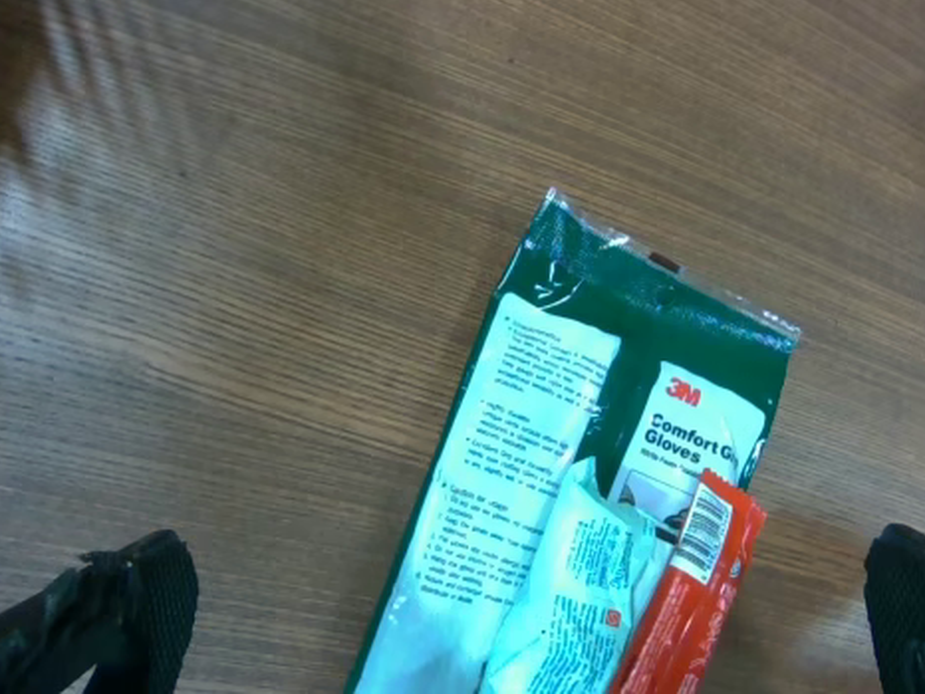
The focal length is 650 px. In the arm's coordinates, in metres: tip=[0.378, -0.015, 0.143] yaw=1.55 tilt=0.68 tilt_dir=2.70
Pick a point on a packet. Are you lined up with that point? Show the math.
Packet: at (620, 346)
Where the gripper would land, going straight down: (396, 489)
Offset right in the image ≈ 0.086 m
Offset up in the image ≈ 0.057 m
Image right, in the arm's axes = (cos(yaw), sin(yaw)) = (cos(1.55), sin(1.55)) = (0.021, 1.000)
Image up, in the arm's axes = (-sin(yaw), cos(yaw)) = (-1.000, 0.021)
Move = offset right · image right + offset up · image up = 0.086 · (0.021, 1.000) + 0.057 · (-1.000, 0.021) = (-0.055, 0.087) m
New position = tip + move = (0.378, -0.015) + (-0.055, 0.087) = (0.323, 0.072) m
Length of the move = √((-0.055)² + 0.087²) = 0.103 m
Lined up (within 0.02 m)? 0.103 ≥ 0.02, so no
